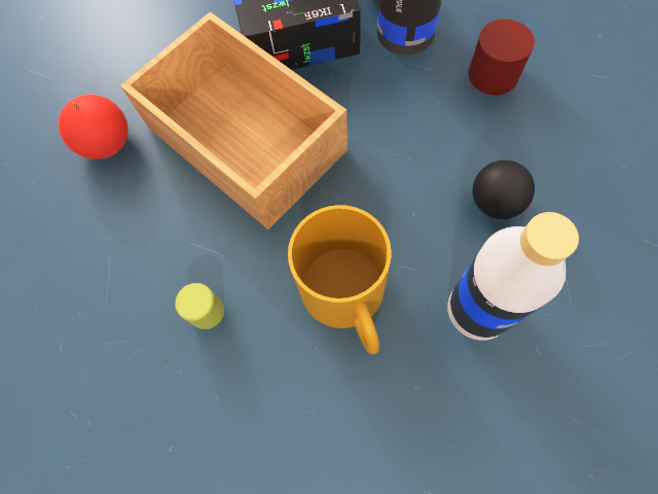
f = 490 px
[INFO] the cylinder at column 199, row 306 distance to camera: 0.436 metres
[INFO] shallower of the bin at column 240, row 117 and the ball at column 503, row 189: the ball
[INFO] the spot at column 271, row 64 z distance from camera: 0.490 metres
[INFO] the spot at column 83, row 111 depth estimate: 0.493 metres
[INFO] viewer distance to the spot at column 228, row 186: 0.482 metres
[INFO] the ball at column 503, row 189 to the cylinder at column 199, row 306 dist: 0.292 metres
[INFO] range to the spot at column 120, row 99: 0.572 metres
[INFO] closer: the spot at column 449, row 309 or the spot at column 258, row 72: the spot at column 449, row 309
